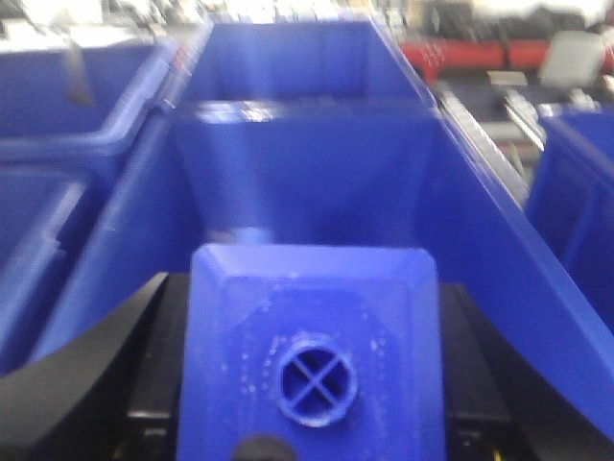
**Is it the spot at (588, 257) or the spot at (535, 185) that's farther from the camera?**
That's the spot at (535, 185).

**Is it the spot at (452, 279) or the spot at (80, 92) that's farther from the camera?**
That's the spot at (80, 92).

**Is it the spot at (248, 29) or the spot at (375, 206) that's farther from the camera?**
That's the spot at (248, 29).

